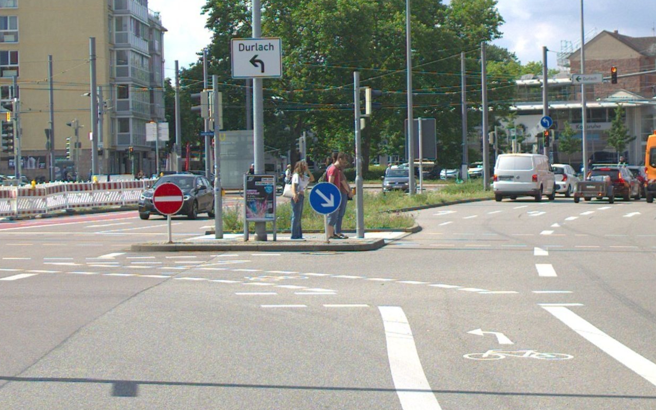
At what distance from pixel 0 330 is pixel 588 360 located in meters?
5.66

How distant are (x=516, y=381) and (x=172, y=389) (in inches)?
101

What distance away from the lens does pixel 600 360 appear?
14.8 meters

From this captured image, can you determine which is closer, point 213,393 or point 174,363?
point 213,393

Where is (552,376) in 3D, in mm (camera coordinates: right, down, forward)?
(1692, 1287, 13730)

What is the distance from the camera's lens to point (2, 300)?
20745 millimetres

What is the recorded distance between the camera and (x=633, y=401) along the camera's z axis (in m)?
12.3

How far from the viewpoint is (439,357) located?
15021 millimetres

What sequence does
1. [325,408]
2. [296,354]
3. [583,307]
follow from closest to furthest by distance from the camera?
[325,408], [296,354], [583,307]

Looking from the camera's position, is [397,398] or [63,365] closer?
[397,398]

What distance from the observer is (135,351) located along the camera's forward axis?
50.2 ft

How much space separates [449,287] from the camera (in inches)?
909

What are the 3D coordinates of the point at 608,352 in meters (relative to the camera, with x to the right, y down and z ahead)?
(2.37, 1.25, 15.41)

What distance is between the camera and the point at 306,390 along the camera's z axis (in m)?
12.8

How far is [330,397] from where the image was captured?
1247cm

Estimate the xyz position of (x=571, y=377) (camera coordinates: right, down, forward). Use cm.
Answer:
(183, 129, 1365)

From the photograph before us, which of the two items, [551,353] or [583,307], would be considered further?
[583,307]

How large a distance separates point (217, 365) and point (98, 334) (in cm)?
270

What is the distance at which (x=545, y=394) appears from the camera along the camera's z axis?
41.4 ft

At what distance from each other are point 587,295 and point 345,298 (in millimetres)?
3081

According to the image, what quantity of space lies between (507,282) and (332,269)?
361 cm

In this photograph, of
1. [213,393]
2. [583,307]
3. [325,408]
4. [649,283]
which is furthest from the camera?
[649,283]

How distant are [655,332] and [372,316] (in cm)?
304
